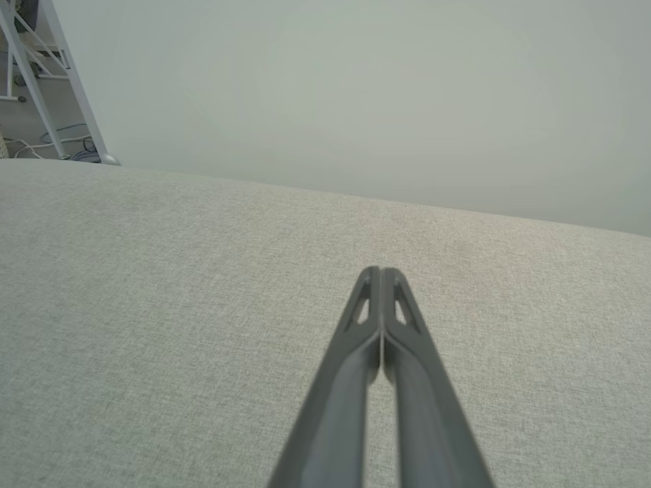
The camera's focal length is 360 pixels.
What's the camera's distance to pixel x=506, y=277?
32.4 centimetres
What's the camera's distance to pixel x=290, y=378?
24.5 centimetres
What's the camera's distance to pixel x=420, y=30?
51.4 centimetres
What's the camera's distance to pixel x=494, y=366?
24.7 centimetres
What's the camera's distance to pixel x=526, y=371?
24.2 centimetres
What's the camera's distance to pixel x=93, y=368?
25.8 centimetres
